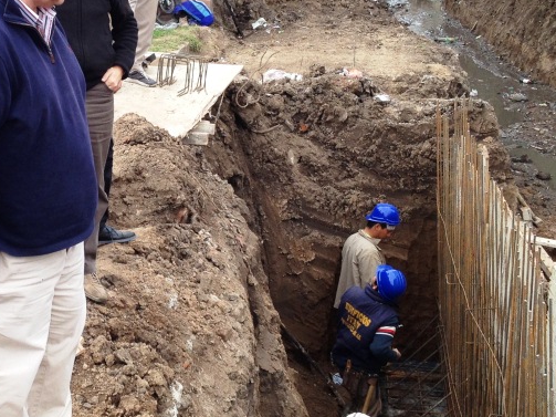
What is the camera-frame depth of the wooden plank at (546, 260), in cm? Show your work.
Edges: (544, 248), (549, 279)
Physical span parallel to the image plane ≈ 17.4 cm
Span in the image = √((549 - 544)² + (279 - 248)²) = 31 px
Focal length ≈ 880 px
Depth = focal length · physical span / span in the image = 880 · 17.4 / 31 = 493.9 cm
